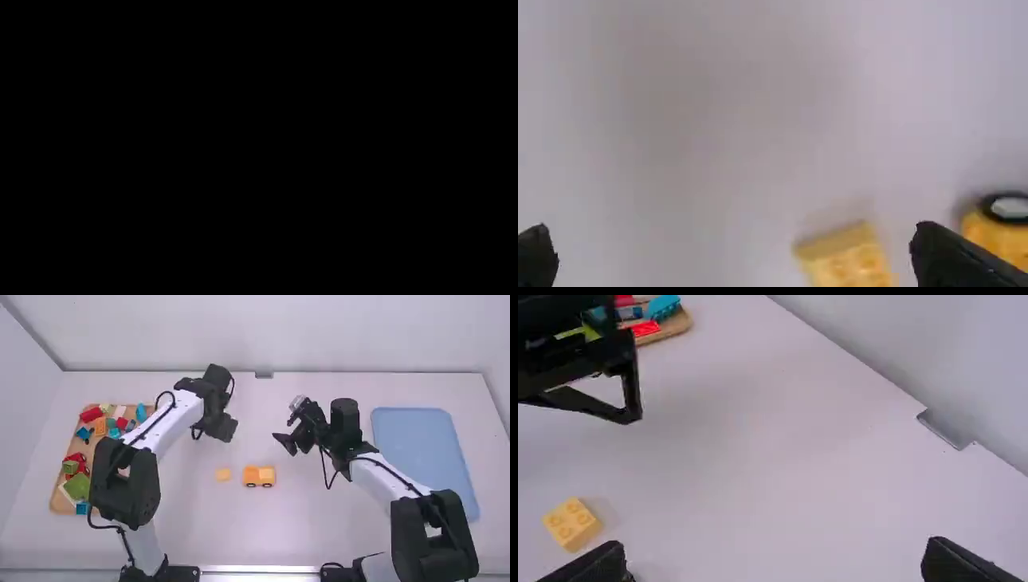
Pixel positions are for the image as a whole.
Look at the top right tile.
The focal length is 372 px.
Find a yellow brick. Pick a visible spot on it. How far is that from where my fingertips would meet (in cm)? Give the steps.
Where the fingertips would meet: pixel (734, 243), depth: about 9.5 cm
Yellow brick: pixel (845, 262), depth: about 19.7 cm
Ahead = object depth - fingertip depth = 19.7 - 9.5 = 10.2 cm
Right of the fingertips: about 6.0 cm
Down from the fingertips: about 4.7 cm
Distance = sqrt(ahead^2 + right^2 + down^2) = sqrt(10.2^2 + 6.0^2 + 4.7^2) = 12.7 cm
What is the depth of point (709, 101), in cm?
20.5
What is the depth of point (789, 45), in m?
0.191
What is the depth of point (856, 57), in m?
0.188
